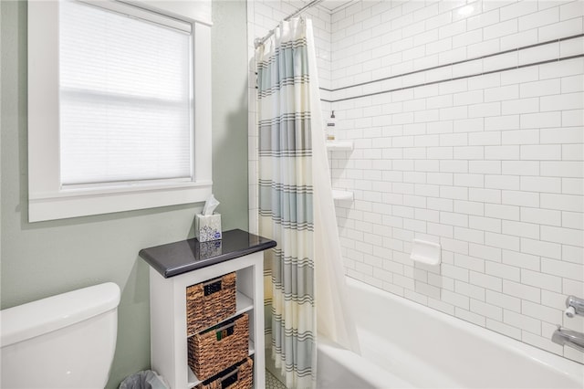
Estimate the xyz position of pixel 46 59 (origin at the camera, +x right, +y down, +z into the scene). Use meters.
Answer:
(-1.00, -0.55, 1.14)

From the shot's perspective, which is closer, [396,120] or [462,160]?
[462,160]

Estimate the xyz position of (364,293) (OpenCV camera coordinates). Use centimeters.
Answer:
(58, 79, 224)

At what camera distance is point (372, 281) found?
2.28 meters

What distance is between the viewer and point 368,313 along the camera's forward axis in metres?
2.22

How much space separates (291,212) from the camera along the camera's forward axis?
155 cm

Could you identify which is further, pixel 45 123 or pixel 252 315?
pixel 252 315

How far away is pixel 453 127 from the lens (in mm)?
1752

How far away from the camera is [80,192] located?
1.24 m

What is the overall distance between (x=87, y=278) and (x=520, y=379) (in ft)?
7.30

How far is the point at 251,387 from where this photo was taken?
156 cm

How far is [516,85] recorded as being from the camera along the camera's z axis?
151cm

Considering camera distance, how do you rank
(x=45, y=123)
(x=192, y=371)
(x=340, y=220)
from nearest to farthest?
(x=45, y=123)
(x=192, y=371)
(x=340, y=220)

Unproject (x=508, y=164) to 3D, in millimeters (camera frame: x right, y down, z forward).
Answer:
(1201, -164, 1553)

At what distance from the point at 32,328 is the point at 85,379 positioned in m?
0.30

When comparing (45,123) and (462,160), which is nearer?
(45,123)

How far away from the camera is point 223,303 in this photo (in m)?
1.42

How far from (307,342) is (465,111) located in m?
1.64

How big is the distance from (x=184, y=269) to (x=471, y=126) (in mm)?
1767

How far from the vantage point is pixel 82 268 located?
1.28m

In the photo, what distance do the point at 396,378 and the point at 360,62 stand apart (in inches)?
84.0

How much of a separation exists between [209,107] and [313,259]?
1.05m

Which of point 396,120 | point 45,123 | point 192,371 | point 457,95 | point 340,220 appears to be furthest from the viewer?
point 340,220
